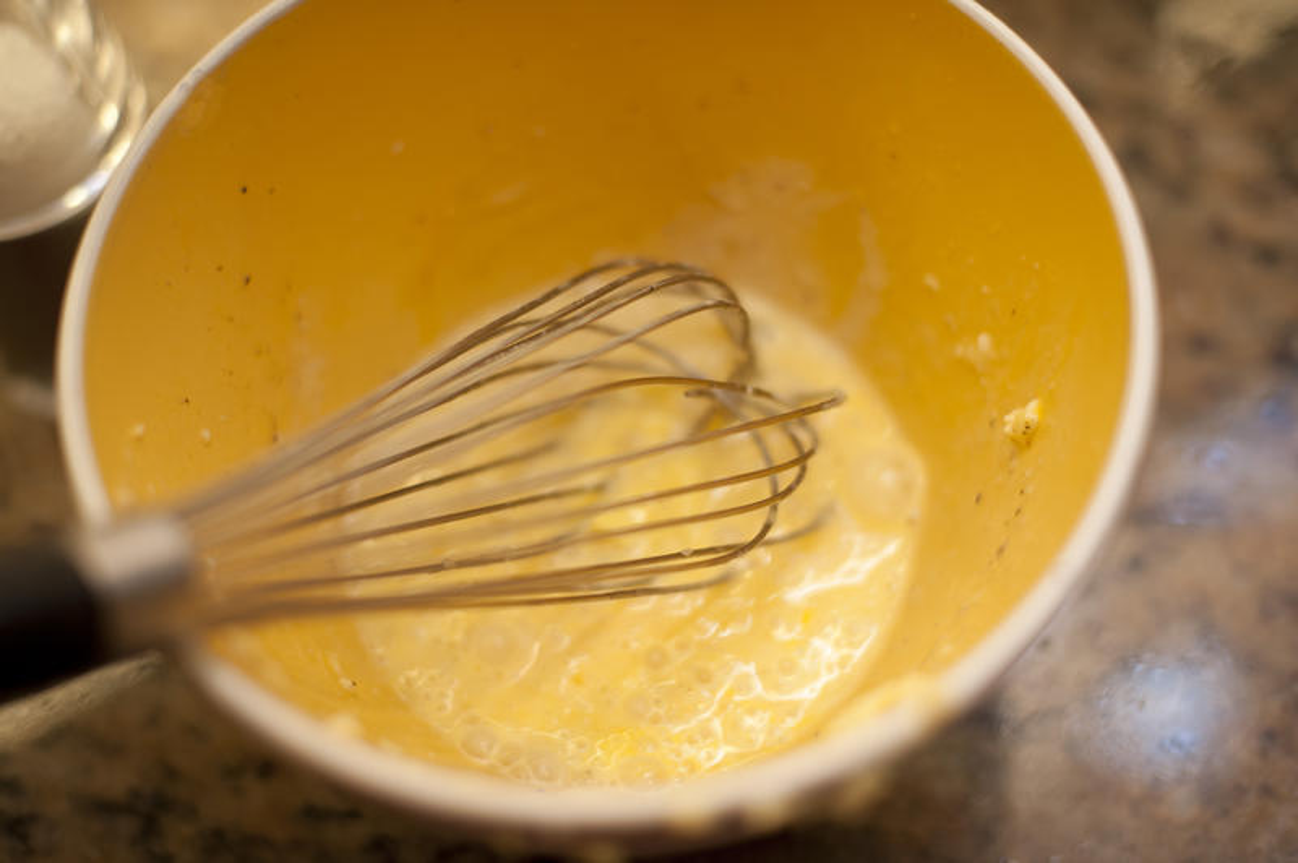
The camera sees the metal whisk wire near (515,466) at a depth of 12.5 inches.
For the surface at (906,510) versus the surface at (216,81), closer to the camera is the surface at (216,81).
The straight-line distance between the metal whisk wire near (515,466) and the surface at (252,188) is 3.1 inches.
